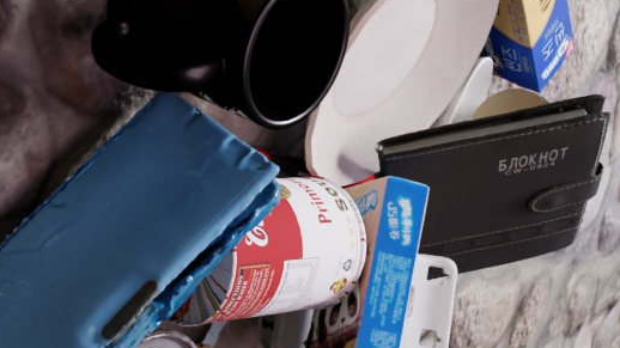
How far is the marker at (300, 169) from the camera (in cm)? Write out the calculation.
Edges: (258, 151), (376, 176)
Actual span across the view ≈ 8.4 cm
Span in the image = √((376 − 258)² + (176 − 151)²) = 121 px
Focal length ≈ 1100 px
Depth = focal length × actual span / span in the image = 1100 × 8.4 / 121 = 76.4 cm
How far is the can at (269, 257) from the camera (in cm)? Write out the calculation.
Edges: (311, 176), (197, 325)
Actual span across the view ≈ 11.5 cm
Span in the image = √((311 − 197)² + (325 − 176)²) = 188 px
Depth = focal length × actual span / span in the image = 1100 × 11.5 / 188 = 67.3 cm
